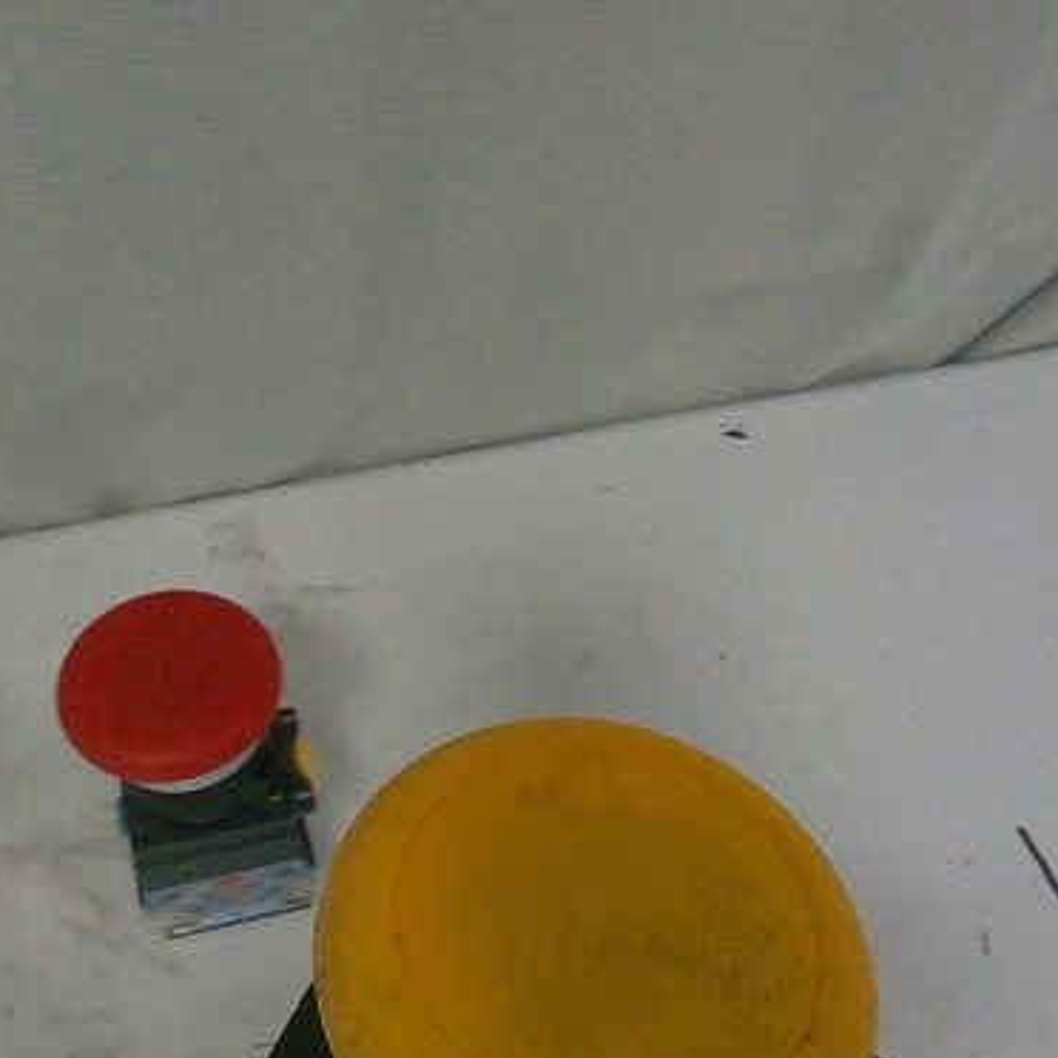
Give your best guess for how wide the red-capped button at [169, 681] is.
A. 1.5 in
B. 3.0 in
A
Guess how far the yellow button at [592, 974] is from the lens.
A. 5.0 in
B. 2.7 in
B
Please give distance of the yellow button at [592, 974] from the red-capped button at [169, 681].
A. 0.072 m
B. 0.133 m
B
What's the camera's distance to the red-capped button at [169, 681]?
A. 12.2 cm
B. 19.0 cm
B
